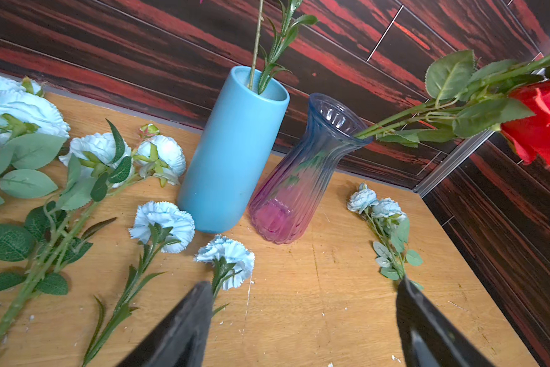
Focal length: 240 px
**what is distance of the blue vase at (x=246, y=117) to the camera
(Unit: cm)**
Roughly 25.6 centimeters from the viewpoint.

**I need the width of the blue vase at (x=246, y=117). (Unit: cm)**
About 8.3 centimeters, judging by the image.

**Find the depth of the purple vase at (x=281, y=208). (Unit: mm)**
The camera is 357 millimeters from the purple vase at (x=281, y=208).

